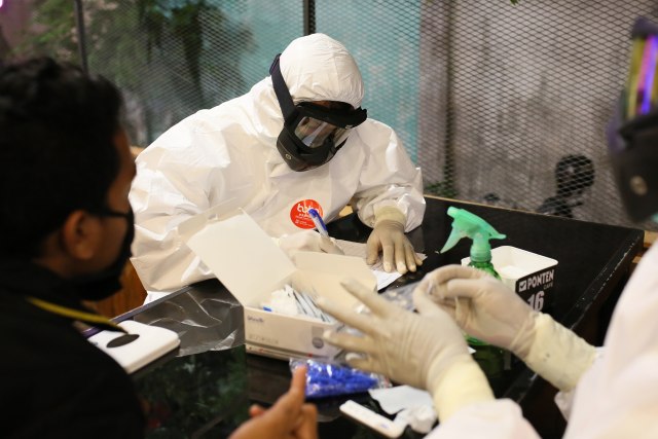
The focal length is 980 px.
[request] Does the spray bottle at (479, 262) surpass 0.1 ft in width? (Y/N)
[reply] Y
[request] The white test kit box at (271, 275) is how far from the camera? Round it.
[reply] 5 ft
